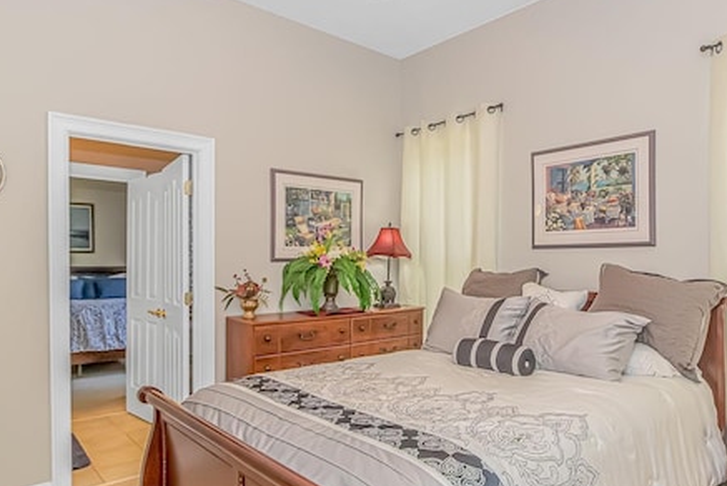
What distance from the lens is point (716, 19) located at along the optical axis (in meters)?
2.80

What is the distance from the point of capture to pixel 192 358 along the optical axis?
149 inches

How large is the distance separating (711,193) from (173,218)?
3.48 m

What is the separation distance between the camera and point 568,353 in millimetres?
2485

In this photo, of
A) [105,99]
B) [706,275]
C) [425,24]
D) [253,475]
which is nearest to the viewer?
[253,475]

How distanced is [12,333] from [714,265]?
380cm

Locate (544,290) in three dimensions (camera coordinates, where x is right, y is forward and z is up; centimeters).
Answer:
(113, 321, -29)

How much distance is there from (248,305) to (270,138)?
126cm

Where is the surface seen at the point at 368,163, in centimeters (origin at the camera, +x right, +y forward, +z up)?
(5, 461, 68)

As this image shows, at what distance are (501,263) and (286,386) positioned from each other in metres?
2.14

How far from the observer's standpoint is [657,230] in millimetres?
3010

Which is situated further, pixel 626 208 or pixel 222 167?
pixel 222 167

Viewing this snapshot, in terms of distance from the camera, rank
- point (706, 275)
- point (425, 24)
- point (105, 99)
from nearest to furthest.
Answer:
1. point (706, 275)
2. point (105, 99)
3. point (425, 24)

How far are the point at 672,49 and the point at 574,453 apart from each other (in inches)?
98.3

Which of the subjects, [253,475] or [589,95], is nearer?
[253,475]

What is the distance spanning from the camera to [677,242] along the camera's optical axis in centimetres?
292

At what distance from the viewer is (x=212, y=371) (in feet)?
12.4

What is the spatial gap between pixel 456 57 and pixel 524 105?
0.85m

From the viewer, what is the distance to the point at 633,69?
3166mm

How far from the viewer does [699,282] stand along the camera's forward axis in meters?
2.62

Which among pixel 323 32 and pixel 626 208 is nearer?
pixel 626 208

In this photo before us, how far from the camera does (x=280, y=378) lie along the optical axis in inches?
99.7

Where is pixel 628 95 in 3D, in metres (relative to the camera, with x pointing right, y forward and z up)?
(1.64, 3.18, 0.91)
